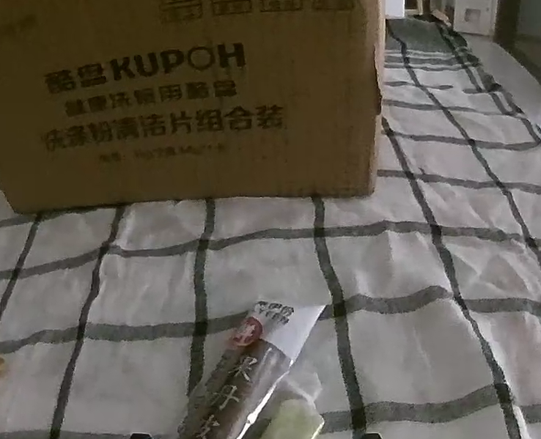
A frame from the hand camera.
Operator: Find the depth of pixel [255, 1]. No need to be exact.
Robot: 7 inches
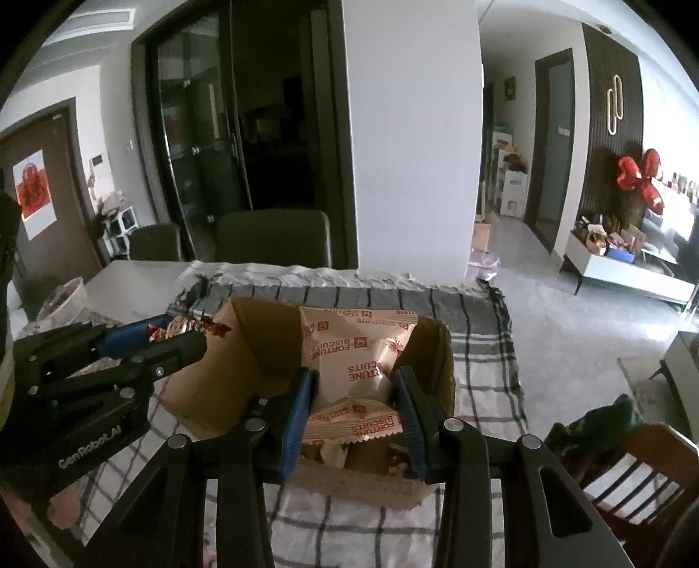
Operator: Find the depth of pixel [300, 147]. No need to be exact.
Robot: 52 inches
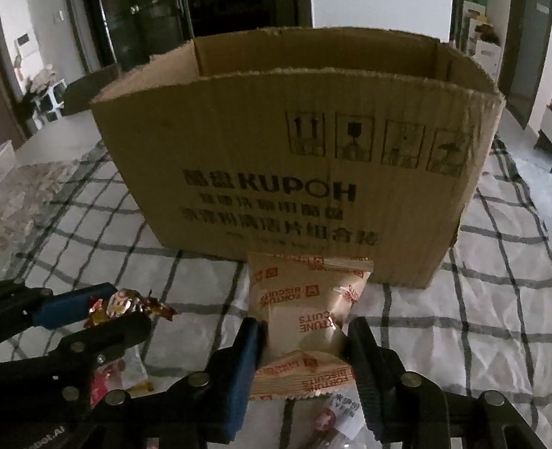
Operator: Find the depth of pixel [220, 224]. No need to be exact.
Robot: 8 inches
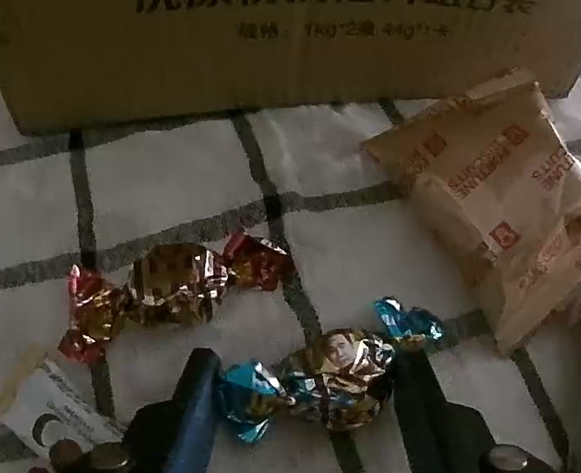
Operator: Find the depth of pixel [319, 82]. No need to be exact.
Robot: 7 inches
